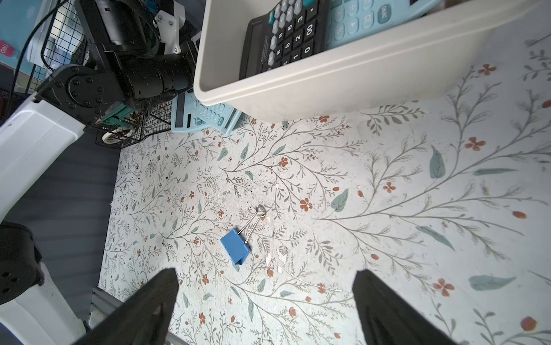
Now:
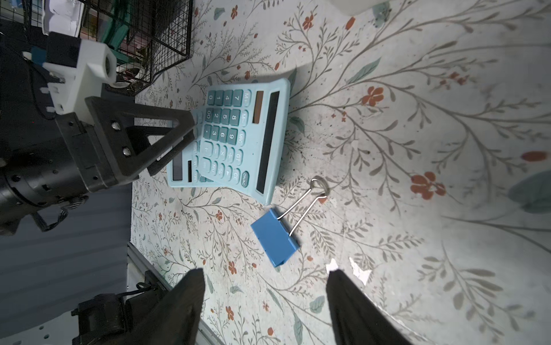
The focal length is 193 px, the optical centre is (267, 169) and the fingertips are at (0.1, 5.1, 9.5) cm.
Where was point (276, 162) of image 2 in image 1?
[236, 198]
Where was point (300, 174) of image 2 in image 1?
[251, 204]
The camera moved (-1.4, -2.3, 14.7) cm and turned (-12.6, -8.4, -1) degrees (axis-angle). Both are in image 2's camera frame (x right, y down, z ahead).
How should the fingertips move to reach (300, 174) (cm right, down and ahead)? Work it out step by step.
Same point in image 1: (251, 204)
Lens distortion: small
With the camera's turn undone = (251, 204) rotated by (12.6, 8.4, 1) degrees = (279, 161)
Disparity in x = 279 - 300 = -21 px
Pixels from centre = 279 - 267 = 12 px
Depth = (focal length * move right - pixels from centre * move ahead) / disparity = (193 * (-1.4) - 12 * 14.7) / (-21) = (-270.2 - 176.4) / (-21) = -446.6 / (-21) = 21.3 cm
Right of the camera = (x - centre x) * depth / focal length = (300 - 267) * 21.3 / 193 = 3.6 cm
Down from the camera = (y - centre y) * depth / focal length = (174 - 169) * 21.3 / 193 = 0.6 cm
Offset = (right, down, depth) - fingertips = (3.6, 0.6, 21.3) - (0.1, 5.1, 9.5) = (3.5, -4.5, 11.8) cm
If I closed now, would that point be between the fingertips? no
